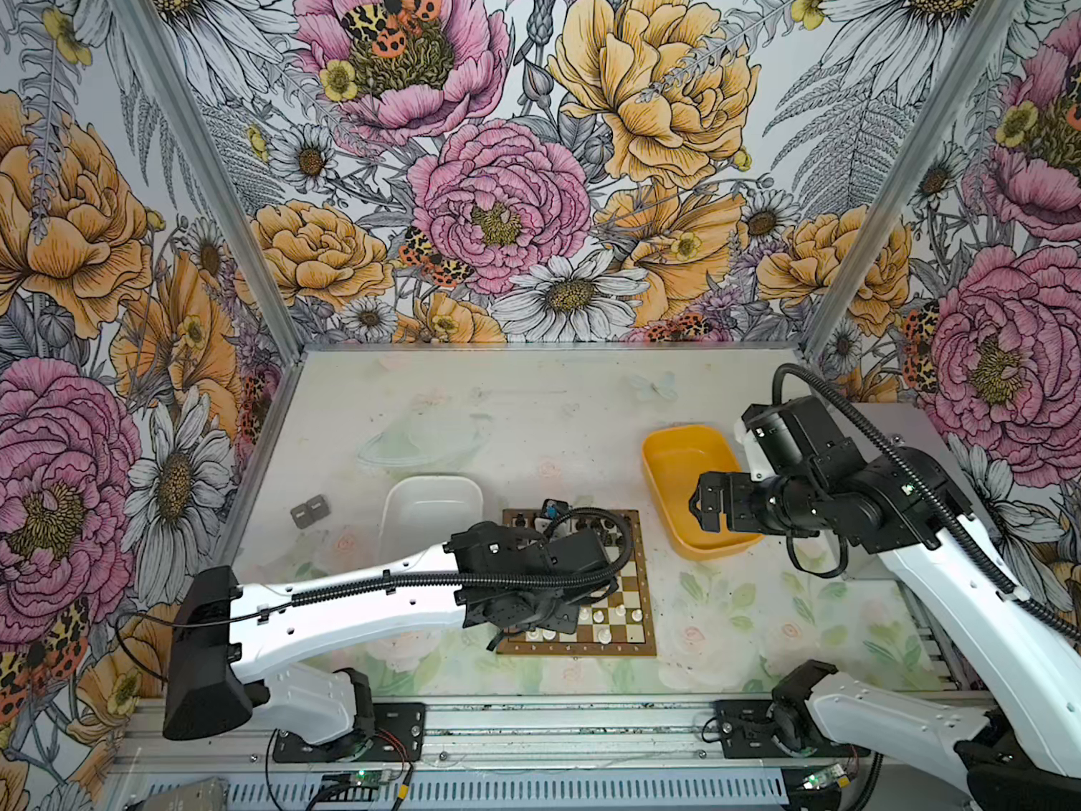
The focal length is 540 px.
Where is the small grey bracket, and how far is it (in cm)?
(317, 508), 96.0 cm
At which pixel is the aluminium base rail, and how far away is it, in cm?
(464, 733), 76.6 cm
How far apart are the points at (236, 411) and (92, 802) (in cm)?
60.7
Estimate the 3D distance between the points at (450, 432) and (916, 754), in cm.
83.1
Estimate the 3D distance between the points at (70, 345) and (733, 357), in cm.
119.0
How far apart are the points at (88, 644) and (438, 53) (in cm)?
95.5
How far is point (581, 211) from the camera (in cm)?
103.8
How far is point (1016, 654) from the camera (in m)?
0.393
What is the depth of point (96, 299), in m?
0.712
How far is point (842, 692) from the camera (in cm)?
62.0
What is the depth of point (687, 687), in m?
0.795
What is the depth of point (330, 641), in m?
0.438
